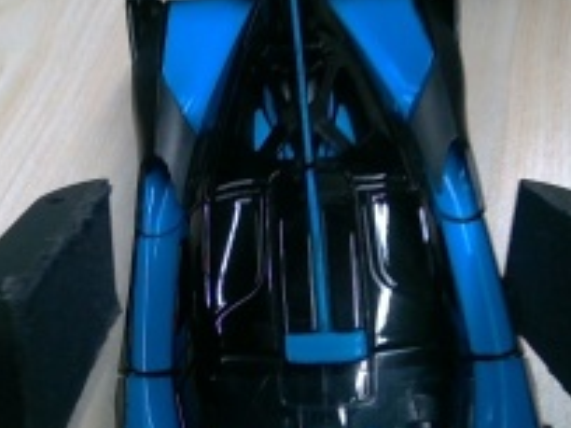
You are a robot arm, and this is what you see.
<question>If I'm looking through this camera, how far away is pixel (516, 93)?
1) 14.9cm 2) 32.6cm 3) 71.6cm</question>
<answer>1</answer>
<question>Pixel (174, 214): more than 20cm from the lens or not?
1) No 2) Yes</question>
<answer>1</answer>
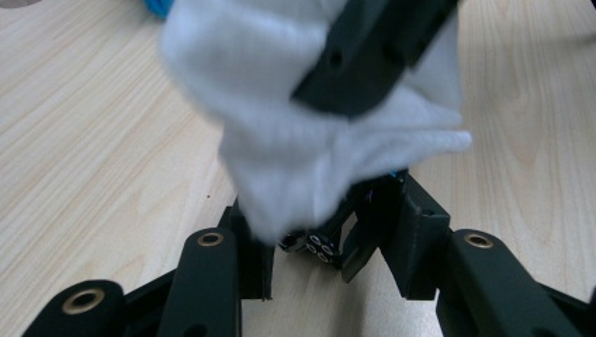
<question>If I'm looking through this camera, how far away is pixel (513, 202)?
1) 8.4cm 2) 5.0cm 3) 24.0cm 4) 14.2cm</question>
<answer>4</answer>
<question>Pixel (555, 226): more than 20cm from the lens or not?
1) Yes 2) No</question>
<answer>2</answer>
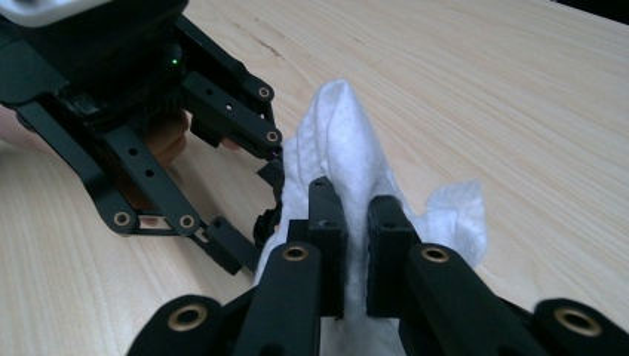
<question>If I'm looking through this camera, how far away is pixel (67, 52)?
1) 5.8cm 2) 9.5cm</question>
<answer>2</answer>
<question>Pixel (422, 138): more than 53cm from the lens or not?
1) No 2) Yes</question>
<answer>1</answer>
